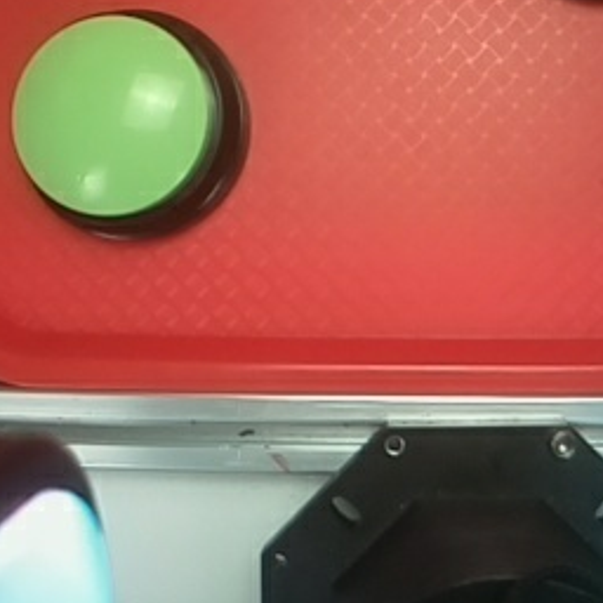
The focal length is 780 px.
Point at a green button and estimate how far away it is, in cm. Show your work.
Pixel: (114, 109)
Endpoints: (41, 186), (183, 45)
Apparent span = √((183 - 41)² + (186 - 45)²) = 200 px
True span ≈ 6.8 cm
Depth = focal length · true span / apparent span = 780 · 6.8 / 200 = 26.5 cm
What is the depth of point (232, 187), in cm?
29.2
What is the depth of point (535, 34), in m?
0.299
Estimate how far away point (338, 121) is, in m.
0.296
